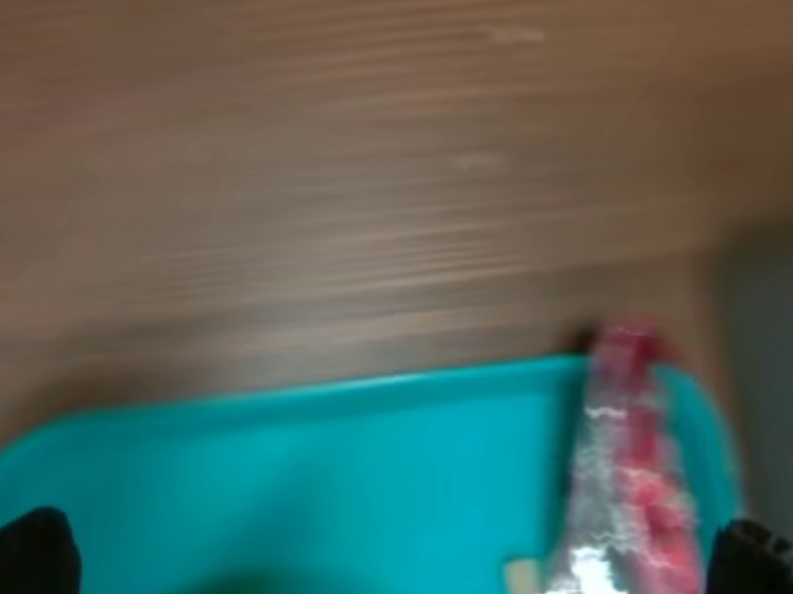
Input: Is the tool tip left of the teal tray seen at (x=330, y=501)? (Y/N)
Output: N
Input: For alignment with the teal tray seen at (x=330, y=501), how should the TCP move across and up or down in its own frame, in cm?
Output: 2.6 centimetres left / 13.7 centimetres down
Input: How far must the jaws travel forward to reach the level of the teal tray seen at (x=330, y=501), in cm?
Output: around 15.9 centimetres
